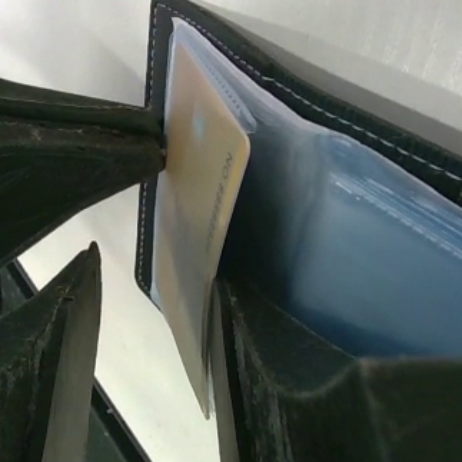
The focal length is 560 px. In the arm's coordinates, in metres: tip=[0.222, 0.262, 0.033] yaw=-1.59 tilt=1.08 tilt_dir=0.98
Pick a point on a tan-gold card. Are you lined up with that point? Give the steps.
Tan-gold card: at (198, 186)
Where the gripper would land, going straight down: (171, 257)
Offset right in the picture ~ 0.015 m
Offset up in the picture ~ 0.025 m
Picture right, in the arm's axes = (cos(yaw), sin(yaw)) = (cos(-1.59), sin(-1.59)) = (-0.019, -1.000)
Picture up, in the arm's axes = (-sin(yaw), cos(yaw)) = (1.000, -0.019)
Move = offset right * picture right + offset up * picture up = 0.015 * (-0.019, -1.000) + 0.025 * (1.000, -0.019) = (0.025, -0.015) m
New position = tip + move = (0.222, 0.262) + (0.025, -0.015) = (0.247, 0.247) m
Length of the move = sqrt(0.025**2 + (-0.015)**2) = 0.029 m
Lined up (within 0.02 m)? 0.029 >= 0.02, so no
